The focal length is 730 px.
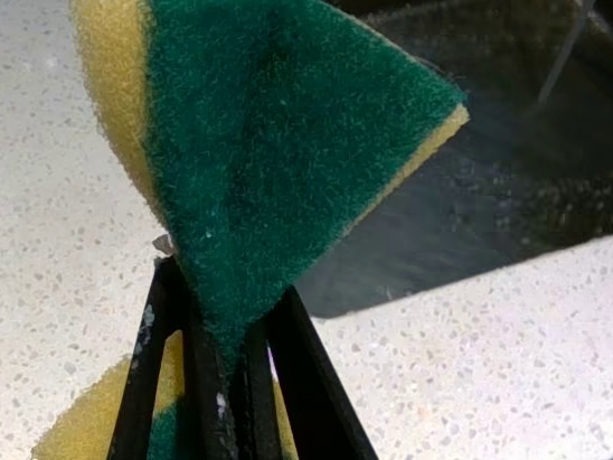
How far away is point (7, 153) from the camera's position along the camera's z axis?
36.8 centimetres

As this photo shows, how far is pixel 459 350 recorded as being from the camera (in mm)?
344

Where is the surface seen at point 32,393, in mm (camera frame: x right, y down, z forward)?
(-121, 72, 301)

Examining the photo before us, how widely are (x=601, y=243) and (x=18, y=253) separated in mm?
283

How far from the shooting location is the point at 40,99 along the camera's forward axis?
0.39 m

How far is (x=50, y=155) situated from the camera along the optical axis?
37.1 centimetres

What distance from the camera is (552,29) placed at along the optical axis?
80.3 centimetres

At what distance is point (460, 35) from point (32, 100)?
507 millimetres

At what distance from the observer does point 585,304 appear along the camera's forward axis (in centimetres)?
36.7

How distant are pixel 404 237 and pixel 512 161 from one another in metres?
0.14

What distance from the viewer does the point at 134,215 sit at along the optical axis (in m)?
0.36

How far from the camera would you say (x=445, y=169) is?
2.283 feet

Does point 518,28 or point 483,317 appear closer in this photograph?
point 483,317

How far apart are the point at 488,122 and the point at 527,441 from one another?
0.45m

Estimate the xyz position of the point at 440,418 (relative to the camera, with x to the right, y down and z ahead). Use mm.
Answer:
(55, 81, 323)

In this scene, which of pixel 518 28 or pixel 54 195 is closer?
pixel 54 195

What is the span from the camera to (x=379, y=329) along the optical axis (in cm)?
34.3

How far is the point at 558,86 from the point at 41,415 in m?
0.62

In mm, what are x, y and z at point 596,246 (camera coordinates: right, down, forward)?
(136, 10, 387)

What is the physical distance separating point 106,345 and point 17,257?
0.07m

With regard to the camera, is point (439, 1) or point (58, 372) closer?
point (58, 372)
